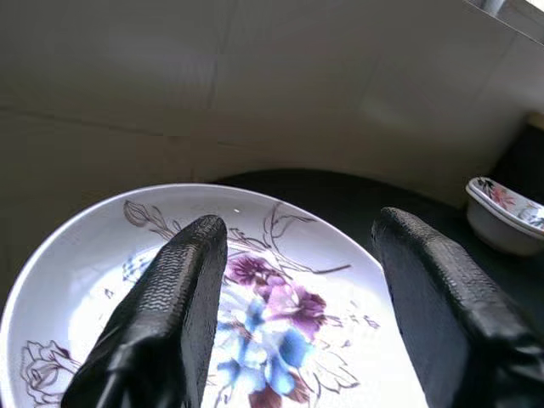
- pixel column 144, row 145 to pixel column 434, row 270 depth separation: 29.6 cm
- pixel column 172, row 251 distance to camera: 7.5 cm
- pixel column 44, row 359 observed depth: 13.8 cm
- camera depth of pixel column 178, row 143: 37.7 cm
- sensor-to-pixel column 262, row 78 distance: 36.7 cm
- distance pixel column 172, row 251 to pixel column 262, row 78: 32.5 cm
- pixel column 284, row 337 camera depth: 19.5 cm
